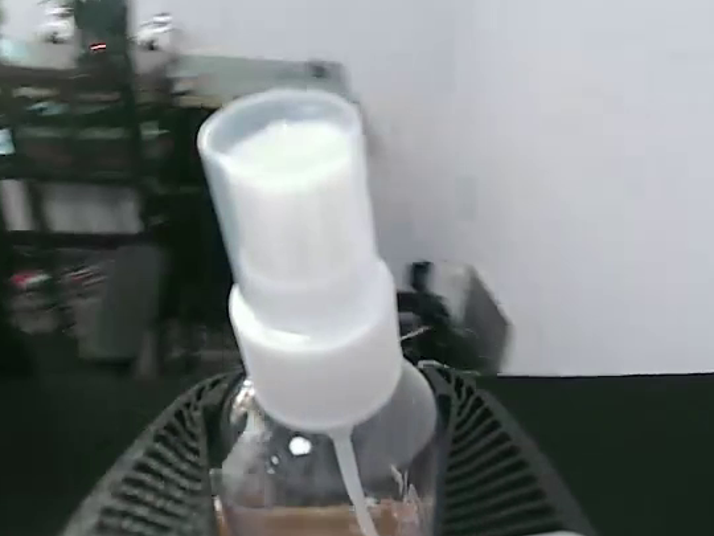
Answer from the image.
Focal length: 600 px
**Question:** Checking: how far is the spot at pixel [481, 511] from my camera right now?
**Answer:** The range from the camera to the spot at pixel [481, 511] is 0.087 m.

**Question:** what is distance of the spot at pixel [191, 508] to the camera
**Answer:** The spot at pixel [191, 508] has a depth from the camera of 0.088 m.

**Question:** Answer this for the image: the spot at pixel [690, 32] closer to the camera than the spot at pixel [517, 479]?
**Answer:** nope

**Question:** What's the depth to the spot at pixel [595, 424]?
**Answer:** In this image, the depth of the spot at pixel [595, 424] is roughly 0.419 m.

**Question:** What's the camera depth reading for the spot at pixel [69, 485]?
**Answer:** The depth at the spot at pixel [69, 485] is 0.345 m.

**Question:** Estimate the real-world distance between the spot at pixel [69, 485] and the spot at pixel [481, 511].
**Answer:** The distance separating the spot at pixel [69, 485] and the spot at pixel [481, 511] is roughly 0.329 m.

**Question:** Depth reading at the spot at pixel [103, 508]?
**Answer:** In camera coordinates, the spot at pixel [103, 508] has a depth of 0.087 m.

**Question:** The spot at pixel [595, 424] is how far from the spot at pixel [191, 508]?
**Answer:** Measured in 3D, the distance from the spot at pixel [191, 508] to the spot at pixel [595, 424] is 0.390 m.

